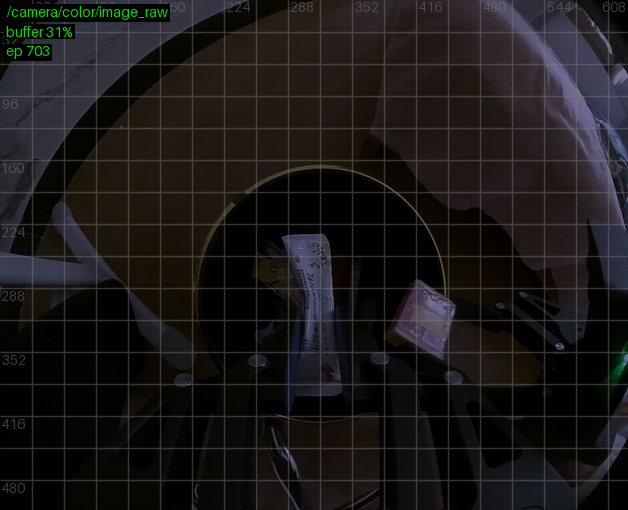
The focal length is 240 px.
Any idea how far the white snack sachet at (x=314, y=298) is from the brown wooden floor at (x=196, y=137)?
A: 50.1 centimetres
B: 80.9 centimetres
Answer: A
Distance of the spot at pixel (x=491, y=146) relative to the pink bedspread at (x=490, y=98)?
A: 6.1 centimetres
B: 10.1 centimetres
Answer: A
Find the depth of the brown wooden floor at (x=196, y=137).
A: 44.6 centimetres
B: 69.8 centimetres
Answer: A
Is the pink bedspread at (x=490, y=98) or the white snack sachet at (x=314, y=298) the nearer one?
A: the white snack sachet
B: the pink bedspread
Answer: A
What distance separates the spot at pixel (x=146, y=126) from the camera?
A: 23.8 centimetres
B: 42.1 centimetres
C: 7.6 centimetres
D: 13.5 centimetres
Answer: B
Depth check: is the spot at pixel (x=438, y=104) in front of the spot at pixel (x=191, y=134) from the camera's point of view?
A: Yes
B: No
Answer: A
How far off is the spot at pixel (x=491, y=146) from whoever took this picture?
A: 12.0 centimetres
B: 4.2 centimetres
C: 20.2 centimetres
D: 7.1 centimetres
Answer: C
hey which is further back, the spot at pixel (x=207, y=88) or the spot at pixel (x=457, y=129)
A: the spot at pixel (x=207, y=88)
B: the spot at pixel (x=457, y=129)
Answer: A
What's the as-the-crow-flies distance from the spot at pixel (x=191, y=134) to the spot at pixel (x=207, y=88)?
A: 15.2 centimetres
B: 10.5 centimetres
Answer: A
